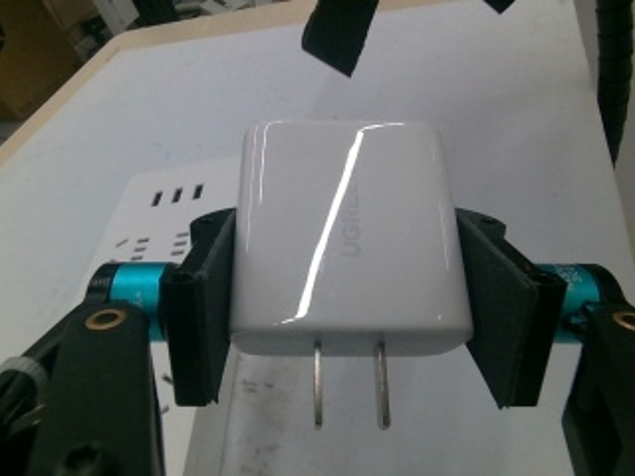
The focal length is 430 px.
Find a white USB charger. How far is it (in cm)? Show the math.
Position in the image: (348, 238)
Opposite edges: (234, 270), (462, 277)
Size in pixels = √((462 − 234)² + (277 − 270)²) = 228 px
Physical size ≈ 4.2 cm
Distance = focal length × physical size / size in pixels = 430 × 4.2 / 228 = 7.9 cm
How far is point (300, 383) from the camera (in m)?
0.20
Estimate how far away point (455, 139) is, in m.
0.29
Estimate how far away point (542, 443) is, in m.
0.15
